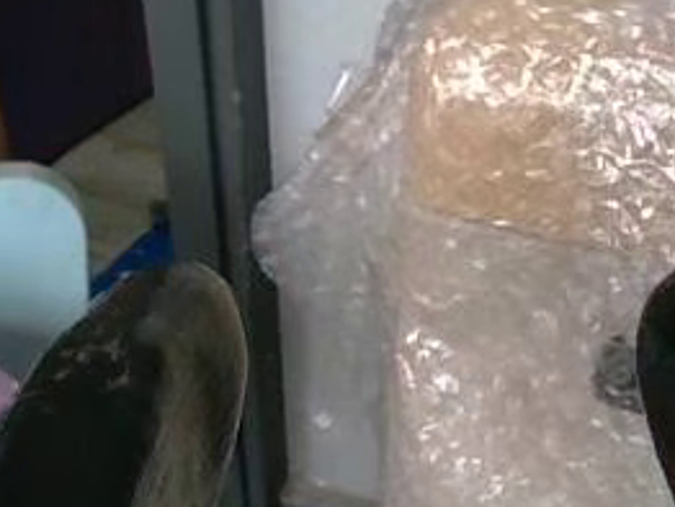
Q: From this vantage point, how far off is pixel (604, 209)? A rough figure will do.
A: Roughly 23cm from the viewpoint.
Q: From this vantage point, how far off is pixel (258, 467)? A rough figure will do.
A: Roughly 107cm from the viewpoint.
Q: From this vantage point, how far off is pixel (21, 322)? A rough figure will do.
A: Roughly 58cm from the viewpoint.
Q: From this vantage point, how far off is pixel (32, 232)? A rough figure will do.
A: Roughly 57cm from the viewpoint.
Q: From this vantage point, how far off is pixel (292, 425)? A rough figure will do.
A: Roughly 108cm from the viewpoint.
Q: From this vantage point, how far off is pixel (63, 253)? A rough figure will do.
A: Roughly 57cm from the viewpoint.
